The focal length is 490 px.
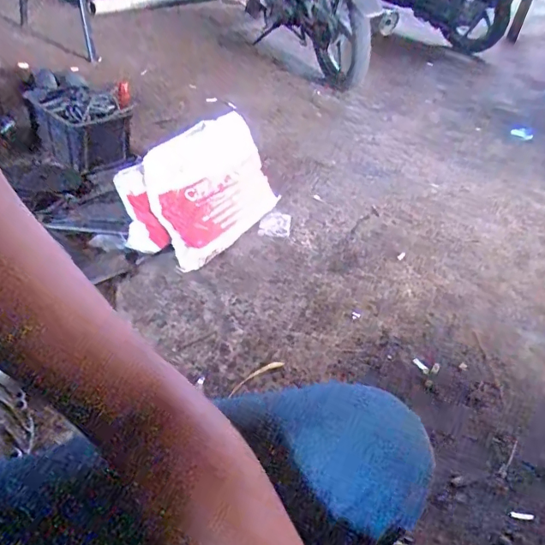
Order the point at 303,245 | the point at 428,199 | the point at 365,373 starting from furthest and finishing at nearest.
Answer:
1. the point at 428,199
2. the point at 303,245
3. the point at 365,373

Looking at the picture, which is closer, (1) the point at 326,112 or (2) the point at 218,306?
(2) the point at 218,306

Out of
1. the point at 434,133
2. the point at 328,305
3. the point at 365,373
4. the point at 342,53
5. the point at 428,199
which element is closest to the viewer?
the point at 365,373

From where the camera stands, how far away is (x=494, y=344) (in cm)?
120.0

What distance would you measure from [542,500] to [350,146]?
159.1 cm

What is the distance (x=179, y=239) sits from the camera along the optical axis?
1254mm

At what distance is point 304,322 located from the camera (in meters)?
1.164

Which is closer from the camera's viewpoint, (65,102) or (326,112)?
(65,102)

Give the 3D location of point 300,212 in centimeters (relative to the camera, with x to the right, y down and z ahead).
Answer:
(8.7, -18.7, 153.7)

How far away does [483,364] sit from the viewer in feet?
3.675

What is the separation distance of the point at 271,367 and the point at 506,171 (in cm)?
153.3

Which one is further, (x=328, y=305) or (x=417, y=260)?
(x=417, y=260)

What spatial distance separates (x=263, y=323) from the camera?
1150 millimetres

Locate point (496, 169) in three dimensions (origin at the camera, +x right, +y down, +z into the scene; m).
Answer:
(0.956, -0.441, 2.087)

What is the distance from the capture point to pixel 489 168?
205.6cm

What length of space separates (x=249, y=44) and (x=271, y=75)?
306mm

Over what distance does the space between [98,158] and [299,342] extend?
93.5cm

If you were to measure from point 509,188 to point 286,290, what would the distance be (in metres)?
1.120

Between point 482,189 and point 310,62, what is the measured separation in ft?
4.296

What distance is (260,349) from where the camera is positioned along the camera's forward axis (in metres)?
1.093

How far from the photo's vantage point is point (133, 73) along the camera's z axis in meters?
2.474

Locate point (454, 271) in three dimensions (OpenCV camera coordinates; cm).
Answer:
(52.8, -0.4, 141.8)

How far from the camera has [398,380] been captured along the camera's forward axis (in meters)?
1.071
